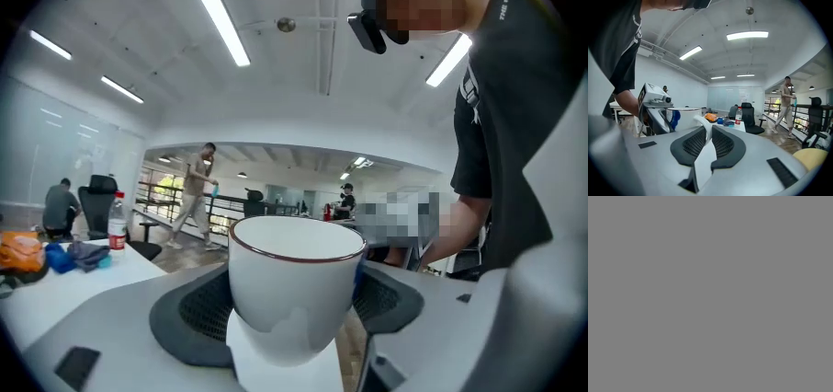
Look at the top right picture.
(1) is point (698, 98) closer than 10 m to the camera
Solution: Yes.
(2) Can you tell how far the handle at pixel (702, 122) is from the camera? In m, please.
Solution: Maybe 0.10 m.
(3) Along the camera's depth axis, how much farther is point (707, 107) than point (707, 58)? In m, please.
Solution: Roughly 2.75 m.
